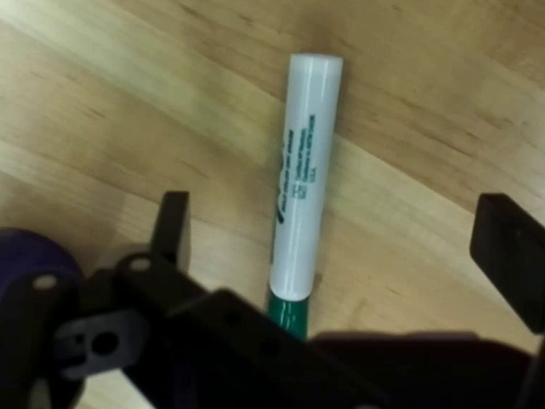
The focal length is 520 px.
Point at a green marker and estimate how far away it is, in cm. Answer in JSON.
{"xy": [304, 177], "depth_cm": 18.8}
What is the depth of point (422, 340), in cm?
9.5
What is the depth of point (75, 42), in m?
0.197
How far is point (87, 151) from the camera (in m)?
0.206
